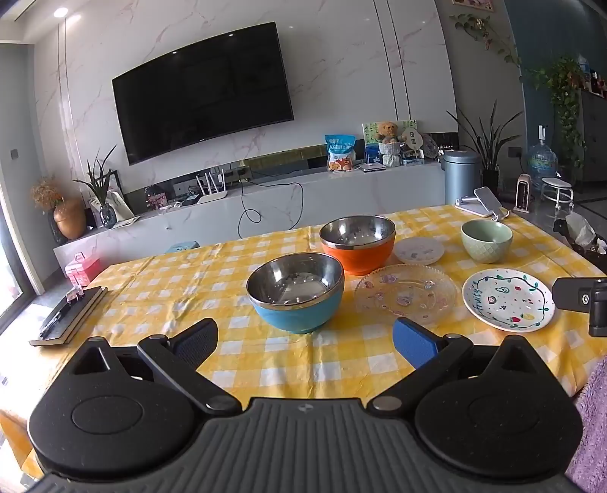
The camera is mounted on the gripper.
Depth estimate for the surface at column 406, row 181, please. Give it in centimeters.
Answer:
161.5 cm
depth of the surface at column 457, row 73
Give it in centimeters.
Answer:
150.6 cm
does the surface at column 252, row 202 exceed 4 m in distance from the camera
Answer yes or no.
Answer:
No
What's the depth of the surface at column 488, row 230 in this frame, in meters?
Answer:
0.432 m
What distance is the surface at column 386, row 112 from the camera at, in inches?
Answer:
65.0 in
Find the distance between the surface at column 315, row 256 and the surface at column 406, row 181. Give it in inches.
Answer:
56.4 in
